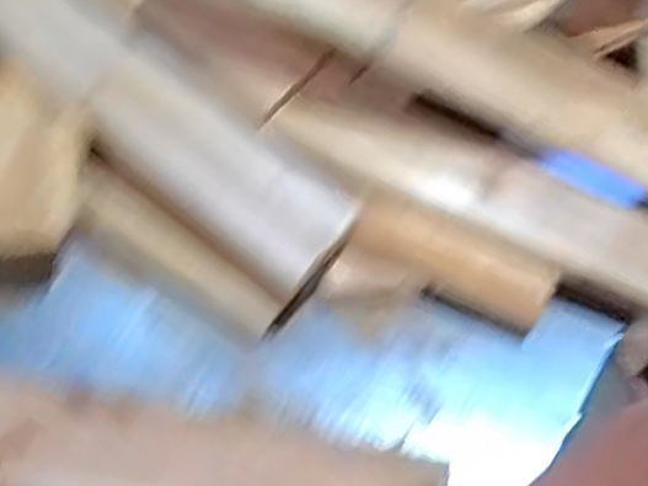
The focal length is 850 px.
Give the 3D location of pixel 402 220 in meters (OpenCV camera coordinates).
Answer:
(0.065, -0.018, 0.705)

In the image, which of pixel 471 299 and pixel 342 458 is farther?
pixel 471 299

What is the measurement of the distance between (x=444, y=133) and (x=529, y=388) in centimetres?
22.2

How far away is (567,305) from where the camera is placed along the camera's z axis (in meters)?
0.73

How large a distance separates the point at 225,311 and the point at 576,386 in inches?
11.20

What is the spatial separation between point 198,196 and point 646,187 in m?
0.39

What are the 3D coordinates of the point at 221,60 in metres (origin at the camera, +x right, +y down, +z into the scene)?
(-0.087, -0.155, 0.715)

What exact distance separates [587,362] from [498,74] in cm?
24.9

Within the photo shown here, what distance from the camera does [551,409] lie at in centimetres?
66.7

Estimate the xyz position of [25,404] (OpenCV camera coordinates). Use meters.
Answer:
(-0.210, 0.113, 0.590)

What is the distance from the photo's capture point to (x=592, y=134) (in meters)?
0.74

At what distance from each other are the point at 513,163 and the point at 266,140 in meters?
0.22

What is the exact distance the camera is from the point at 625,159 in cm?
75.2

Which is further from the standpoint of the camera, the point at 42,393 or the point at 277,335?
the point at 277,335

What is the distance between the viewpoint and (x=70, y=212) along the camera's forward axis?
25.23 inches

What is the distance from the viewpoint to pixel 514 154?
74.2cm

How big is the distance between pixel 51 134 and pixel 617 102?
479 millimetres

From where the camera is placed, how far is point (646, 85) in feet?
2.45

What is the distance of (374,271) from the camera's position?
2.259 feet

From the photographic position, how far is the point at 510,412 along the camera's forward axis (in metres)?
0.67

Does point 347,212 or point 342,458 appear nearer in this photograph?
point 342,458
